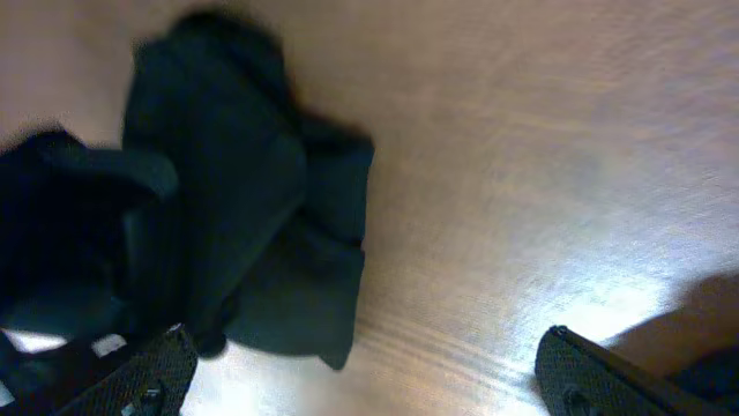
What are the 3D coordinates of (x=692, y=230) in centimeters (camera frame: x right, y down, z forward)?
(16.5, 1.2, 18.8)

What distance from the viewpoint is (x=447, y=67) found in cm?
20.7

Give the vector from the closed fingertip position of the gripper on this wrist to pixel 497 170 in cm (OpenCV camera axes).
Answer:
(7.5, -5.6, 11.9)

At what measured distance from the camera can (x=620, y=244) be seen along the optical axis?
0.202 metres

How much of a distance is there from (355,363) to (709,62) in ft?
0.915

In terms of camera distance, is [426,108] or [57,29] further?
[57,29]

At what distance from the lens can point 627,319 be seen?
21.1 centimetres

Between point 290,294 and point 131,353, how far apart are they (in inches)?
7.51

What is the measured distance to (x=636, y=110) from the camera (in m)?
0.182

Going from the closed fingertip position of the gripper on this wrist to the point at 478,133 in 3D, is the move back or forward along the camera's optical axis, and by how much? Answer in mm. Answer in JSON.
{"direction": "forward", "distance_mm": 117}

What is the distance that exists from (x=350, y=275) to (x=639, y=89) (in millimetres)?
191

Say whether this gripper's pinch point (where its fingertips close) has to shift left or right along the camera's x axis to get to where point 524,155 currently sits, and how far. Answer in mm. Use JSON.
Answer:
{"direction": "right", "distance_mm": 88}

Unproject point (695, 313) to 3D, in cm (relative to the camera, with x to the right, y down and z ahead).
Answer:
(17.6, 5.7, 19.8)

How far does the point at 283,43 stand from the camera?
9.34 inches

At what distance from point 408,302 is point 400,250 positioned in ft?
0.127

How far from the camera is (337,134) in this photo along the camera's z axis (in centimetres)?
24.2

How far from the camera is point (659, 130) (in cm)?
18.1

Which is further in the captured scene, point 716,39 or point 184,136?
point 184,136

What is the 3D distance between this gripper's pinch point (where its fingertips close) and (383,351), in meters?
0.200

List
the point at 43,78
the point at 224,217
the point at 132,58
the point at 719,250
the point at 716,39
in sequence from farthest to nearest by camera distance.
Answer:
the point at 43,78, the point at 132,58, the point at 224,217, the point at 719,250, the point at 716,39

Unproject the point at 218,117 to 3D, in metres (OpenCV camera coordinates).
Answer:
(-0.097, -0.059, 0.246)

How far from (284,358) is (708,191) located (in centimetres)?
30.8

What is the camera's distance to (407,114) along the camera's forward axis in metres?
0.223

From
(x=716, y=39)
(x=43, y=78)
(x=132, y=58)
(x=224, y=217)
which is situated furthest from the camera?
(x=43, y=78)

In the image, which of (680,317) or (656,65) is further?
(680,317)

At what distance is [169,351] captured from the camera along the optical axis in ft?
0.278

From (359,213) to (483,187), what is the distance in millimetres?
80
